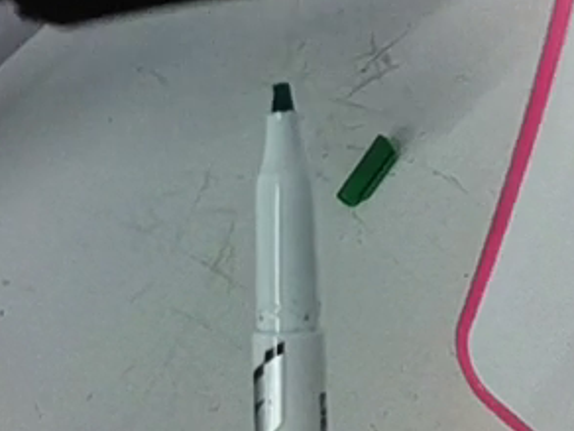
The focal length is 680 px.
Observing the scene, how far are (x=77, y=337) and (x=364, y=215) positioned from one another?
183 mm

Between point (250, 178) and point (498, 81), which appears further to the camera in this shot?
point (250, 178)

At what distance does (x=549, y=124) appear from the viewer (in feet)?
0.640

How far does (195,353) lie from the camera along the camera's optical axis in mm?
348

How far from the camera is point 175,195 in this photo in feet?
1.365

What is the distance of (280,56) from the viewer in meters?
0.449

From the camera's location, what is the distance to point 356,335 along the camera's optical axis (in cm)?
31.8

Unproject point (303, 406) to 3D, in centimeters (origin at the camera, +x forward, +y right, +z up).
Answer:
(8.5, 0.2, -2.5)

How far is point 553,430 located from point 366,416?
93 millimetres

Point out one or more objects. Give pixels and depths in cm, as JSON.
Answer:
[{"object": "uncapped white marker", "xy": [286, 309], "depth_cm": 8.7}, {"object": "green cap", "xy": [366, 172], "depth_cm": 35.9}]

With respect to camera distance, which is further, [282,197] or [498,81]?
[498,81]

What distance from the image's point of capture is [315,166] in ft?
1.259

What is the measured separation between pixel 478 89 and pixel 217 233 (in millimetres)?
169

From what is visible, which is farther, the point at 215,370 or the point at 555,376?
the point at 215,370

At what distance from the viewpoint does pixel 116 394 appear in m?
0.353

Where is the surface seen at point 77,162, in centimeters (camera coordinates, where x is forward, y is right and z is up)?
(47.5, -15.2, 3.7)

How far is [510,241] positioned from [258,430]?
6.17 inches

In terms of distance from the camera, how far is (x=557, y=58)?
0.610 ft
